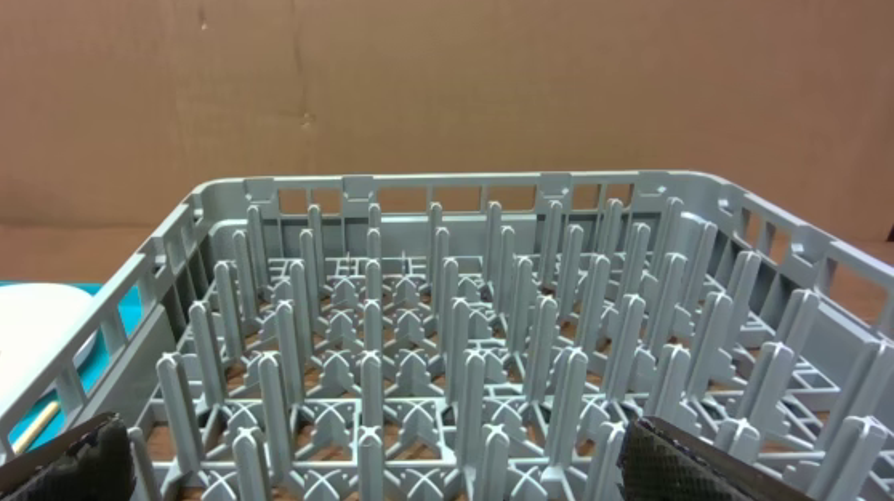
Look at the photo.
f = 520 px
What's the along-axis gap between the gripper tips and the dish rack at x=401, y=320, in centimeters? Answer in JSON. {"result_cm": 27.9}
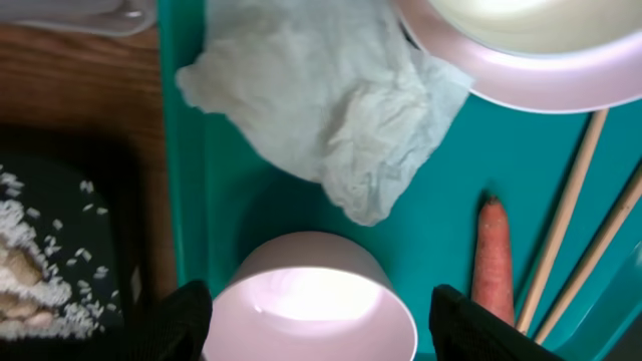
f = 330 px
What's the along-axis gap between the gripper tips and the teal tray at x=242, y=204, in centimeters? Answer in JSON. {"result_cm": 9.6}
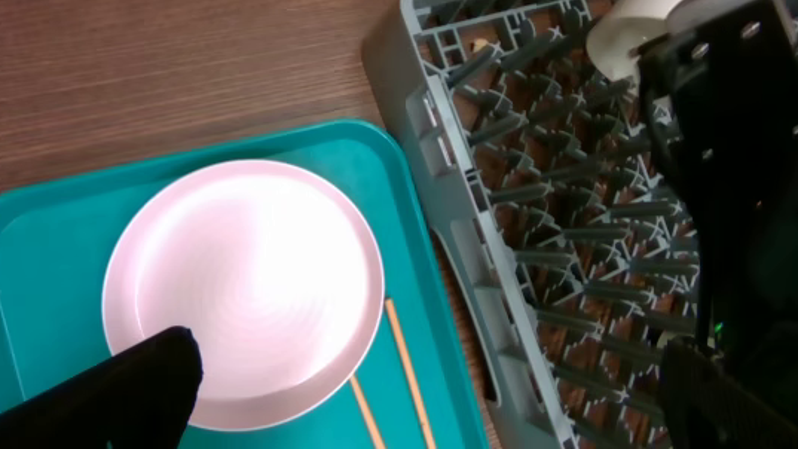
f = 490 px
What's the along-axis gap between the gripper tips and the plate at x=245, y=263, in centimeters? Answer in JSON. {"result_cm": 21.9}
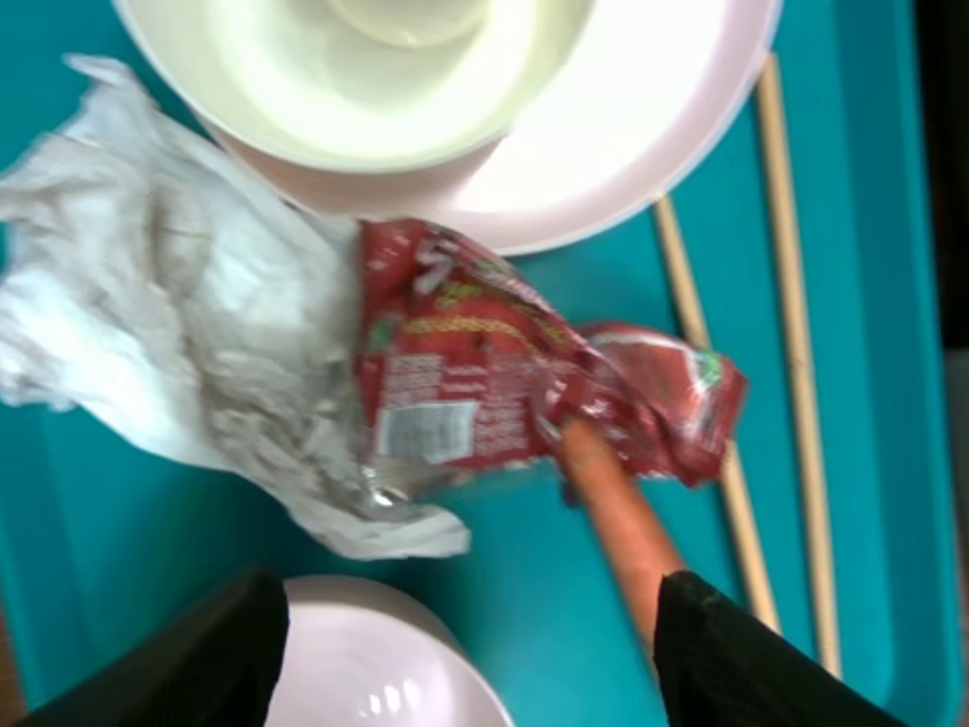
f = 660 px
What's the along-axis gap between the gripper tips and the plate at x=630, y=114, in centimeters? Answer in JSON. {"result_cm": 14.8}
